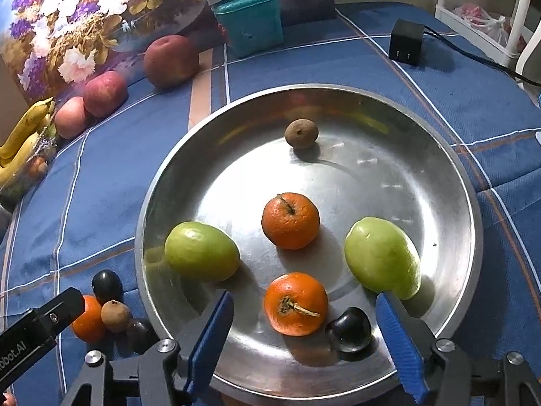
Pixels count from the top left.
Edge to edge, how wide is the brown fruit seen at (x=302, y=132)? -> about 27 millimetres
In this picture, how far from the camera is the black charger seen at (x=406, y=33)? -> about 225 millimetres
